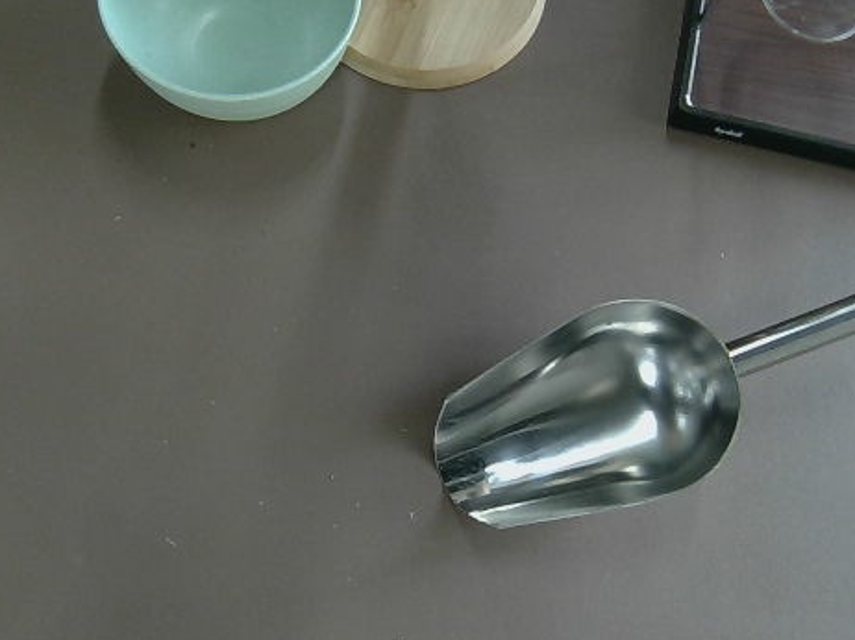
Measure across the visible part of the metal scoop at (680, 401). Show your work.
True size ≈ 8.8 cm
Edge pixels: (642, 302), (708, 471)
Size in pixels = √((708 − 642)² + (471 − 302)²) = 181 px
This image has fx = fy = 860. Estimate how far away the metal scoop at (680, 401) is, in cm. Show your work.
Depth = focal length × true size ÷ size in pixels = 860 × 8.8 ÷ 181 = 41.8 cm
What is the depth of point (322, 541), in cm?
42.5
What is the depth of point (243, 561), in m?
0.419
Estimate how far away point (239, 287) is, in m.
0.457
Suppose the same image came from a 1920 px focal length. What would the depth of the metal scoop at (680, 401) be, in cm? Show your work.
Depth = focal length × true size ÷ size in pixels = 1920 × 8.8 ÷ 181 = 93.3 cm
